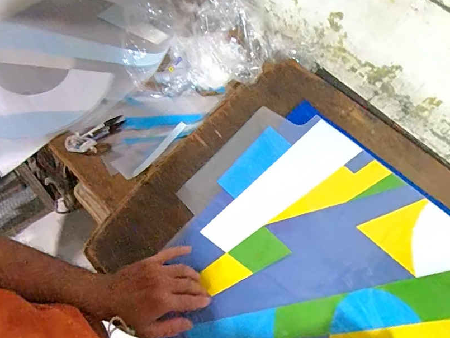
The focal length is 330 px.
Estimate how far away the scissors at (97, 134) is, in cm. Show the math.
Edges: (64, 144), (125, 120)
Real size across the view ≈ 13.4 cm
Apparent size = √((125 - 64)² + (144 - 120)²) = 66 px
Depth = focal length · real size / apparent size = 330 · 13.4 / 66 = 67.0 cm
